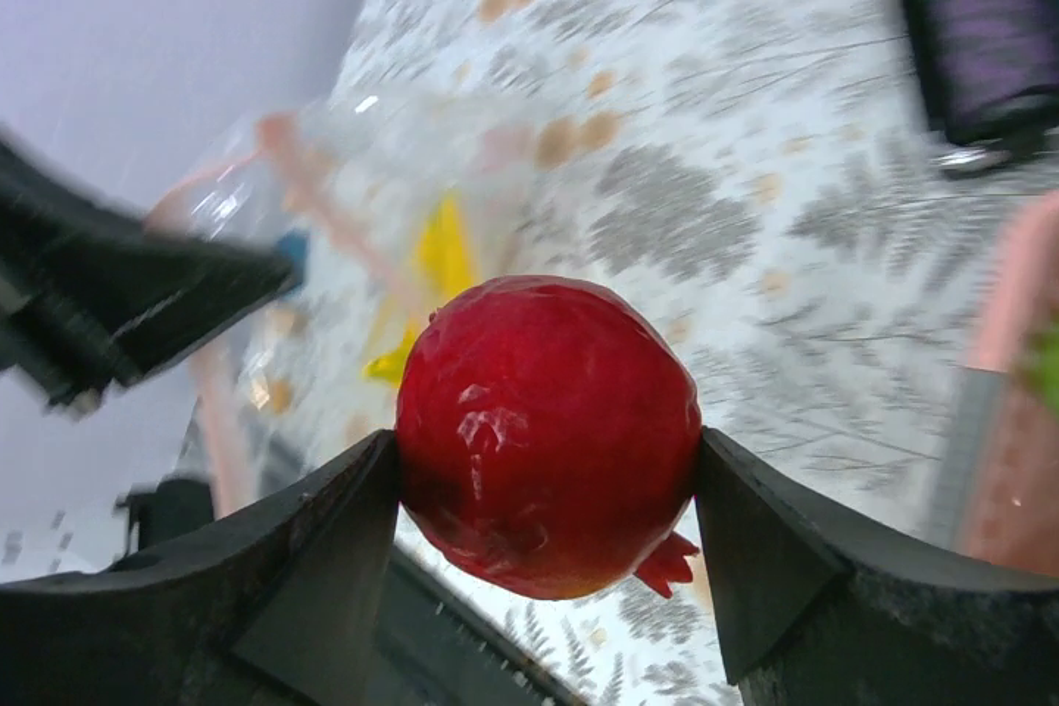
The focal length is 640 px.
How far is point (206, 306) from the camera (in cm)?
26.9
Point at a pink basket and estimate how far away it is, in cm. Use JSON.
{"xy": [1045, 511], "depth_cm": 25.9}
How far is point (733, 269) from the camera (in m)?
0.37
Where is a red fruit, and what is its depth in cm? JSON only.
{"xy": [550, 411], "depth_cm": 11.9}
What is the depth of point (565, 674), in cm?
39.2
